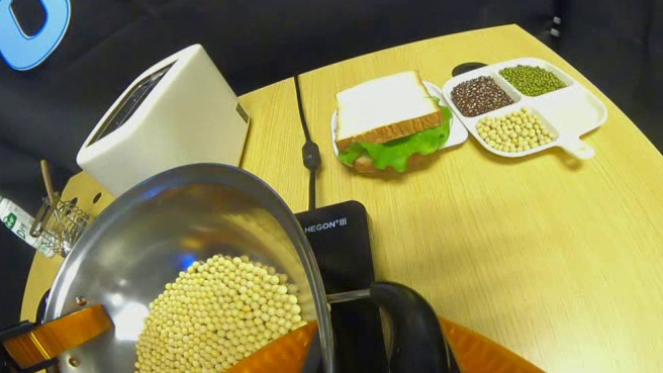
<question>What's the distance to point (179,102) from the camera position? (Unit: cm) Roughly is fine.</question>
<answer>31</answer>
<question>Camera-to-point (285,77) range? (Unit: cm) Roughly is fine.</question>
<answer>68</answer>
<question>what depth is point (455,209) at
(Unit: cm) Roughly is fine.</question>
<answer>25</answer>
<question>depth of point (492,123)
(Unit: cm) Roughly is fine.</question>
<answer>28</answer>
<question>Which is farther away in this picture, point (389,70) or point (498,80)?</question>
<answer>point (389,70)</answer>
<question>In this image, is point (170,122) over 20 cm away from the camera?</question>
<answer>yes</answer>
<question>Please estimate how far point (179,102) lies from point (455,209). (Unit: cm) Roughly is fine.</question>
<answer>30</answer>
